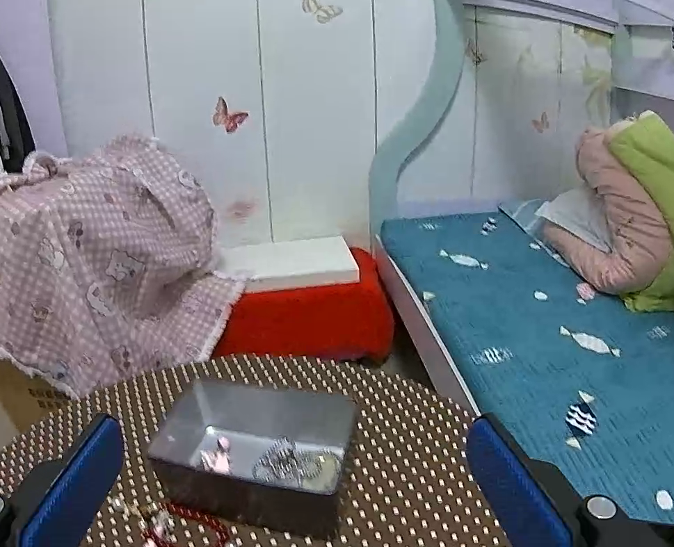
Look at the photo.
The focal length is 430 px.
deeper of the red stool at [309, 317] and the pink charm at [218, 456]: The red stool
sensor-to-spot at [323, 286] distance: 1.37 metres
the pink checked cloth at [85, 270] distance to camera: 0.80 metres
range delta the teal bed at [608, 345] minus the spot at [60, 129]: -0.33 metres
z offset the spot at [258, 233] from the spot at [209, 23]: 0.36 metres
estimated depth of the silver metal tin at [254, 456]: 0.34 metres
